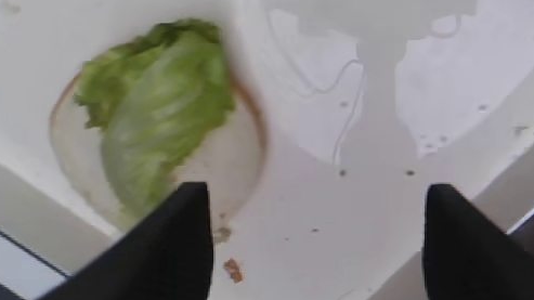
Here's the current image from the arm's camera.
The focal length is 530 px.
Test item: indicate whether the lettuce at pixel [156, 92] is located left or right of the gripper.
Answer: left
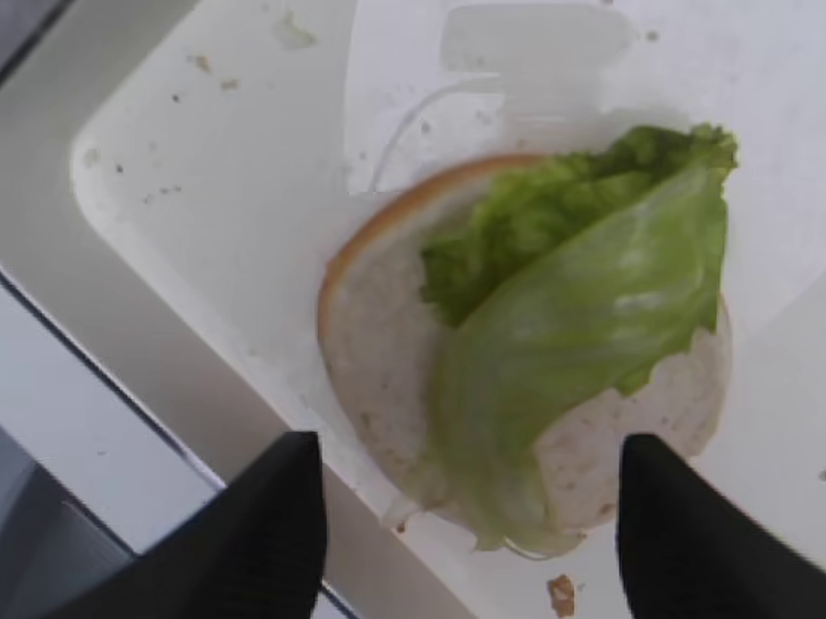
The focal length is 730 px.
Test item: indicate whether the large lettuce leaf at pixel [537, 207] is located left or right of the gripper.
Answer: right
